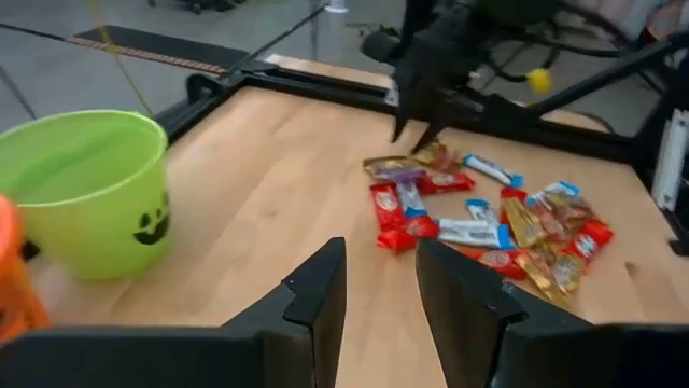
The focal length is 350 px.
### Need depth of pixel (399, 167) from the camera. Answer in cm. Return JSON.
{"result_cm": 50.7}

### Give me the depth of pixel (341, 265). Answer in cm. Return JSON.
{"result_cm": 8.8}

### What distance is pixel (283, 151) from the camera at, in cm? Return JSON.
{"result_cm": 53.5}

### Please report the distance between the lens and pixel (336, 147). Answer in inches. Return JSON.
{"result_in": 21.9}

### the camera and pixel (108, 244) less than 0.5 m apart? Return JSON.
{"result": true}

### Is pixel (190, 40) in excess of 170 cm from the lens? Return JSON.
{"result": true}

